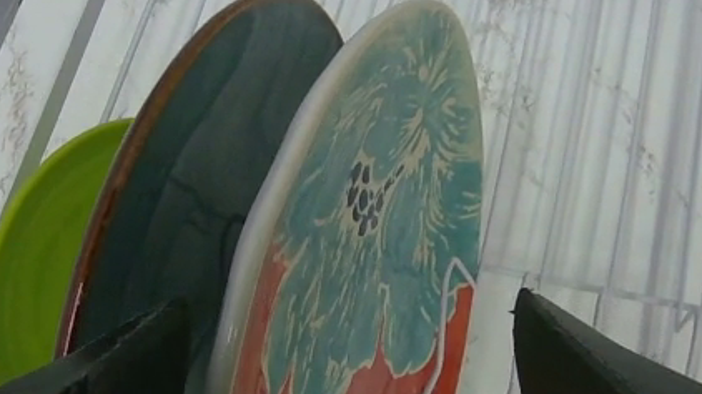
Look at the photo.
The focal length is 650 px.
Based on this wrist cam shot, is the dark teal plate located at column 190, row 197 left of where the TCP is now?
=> Yes.
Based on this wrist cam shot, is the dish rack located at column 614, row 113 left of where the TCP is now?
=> No.
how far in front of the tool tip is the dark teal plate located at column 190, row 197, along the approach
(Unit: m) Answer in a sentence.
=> The along-axis distance from the fingertips to the dark teal plate located at column 190, row 197 works out to 0.029 meters.
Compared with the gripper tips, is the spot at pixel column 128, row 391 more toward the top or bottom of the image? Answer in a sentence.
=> The spot at pixel column 128, row 391 is closer to the bottom edge than the gripper tips.
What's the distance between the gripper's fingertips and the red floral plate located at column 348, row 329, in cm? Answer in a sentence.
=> Measured at the fingertips, my distance to the red floral plate located at column 348, row 329 is 4.2 centimeters.
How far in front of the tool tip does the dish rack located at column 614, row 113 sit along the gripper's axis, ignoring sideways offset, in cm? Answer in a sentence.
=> The remaining forward travel before the fingers are even with the dish rack located at column 614, row 113 is 19.1 centimeters.
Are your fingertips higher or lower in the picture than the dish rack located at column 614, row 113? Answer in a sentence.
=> The fingertips are lower in the picture.
